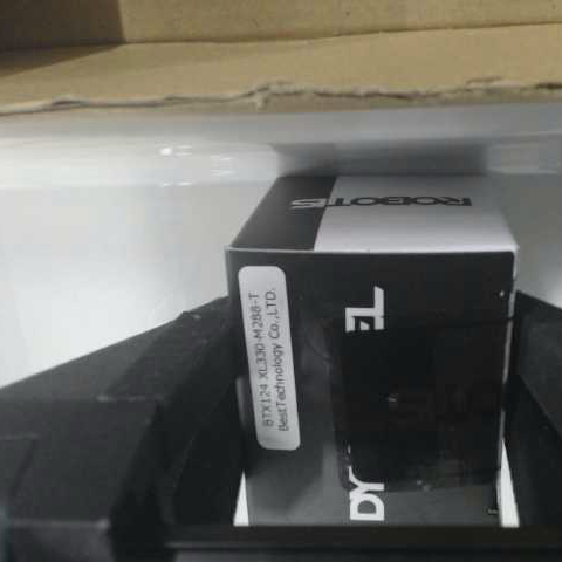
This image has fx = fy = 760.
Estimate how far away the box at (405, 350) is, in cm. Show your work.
True size ≈ 4.6 cm
Edges: (241, 350), (507, 350)
Apparent size = 507 - 241 = 266 px
Distance from the camera = focal length * true size / apparent size = 760 * 4.6 / 266 = 13.1 cm
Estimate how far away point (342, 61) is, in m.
0.130
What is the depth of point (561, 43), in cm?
13.4
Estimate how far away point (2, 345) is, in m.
0.199
